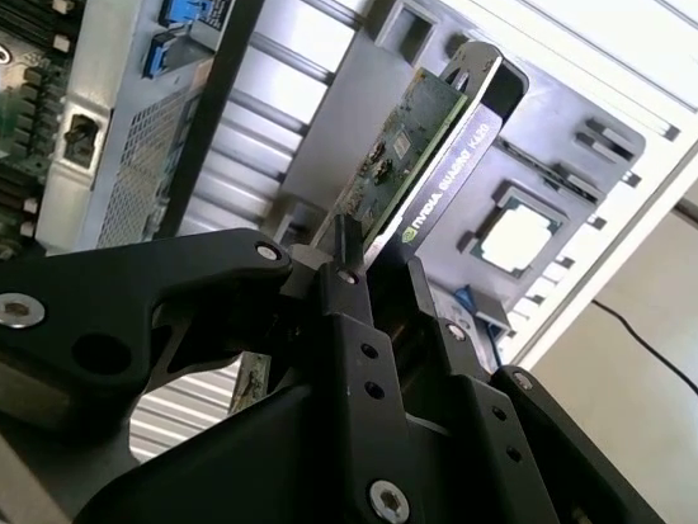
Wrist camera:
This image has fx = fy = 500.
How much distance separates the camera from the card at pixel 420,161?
approx. 5.2 inches
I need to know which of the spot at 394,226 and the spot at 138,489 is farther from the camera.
the spot at 394,226
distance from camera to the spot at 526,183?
approx. 14.5 inches
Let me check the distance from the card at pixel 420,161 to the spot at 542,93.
approx. 9.9 inches
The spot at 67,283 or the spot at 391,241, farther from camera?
the spot at 391,241
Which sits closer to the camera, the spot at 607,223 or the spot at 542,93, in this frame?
the spot at 542,93
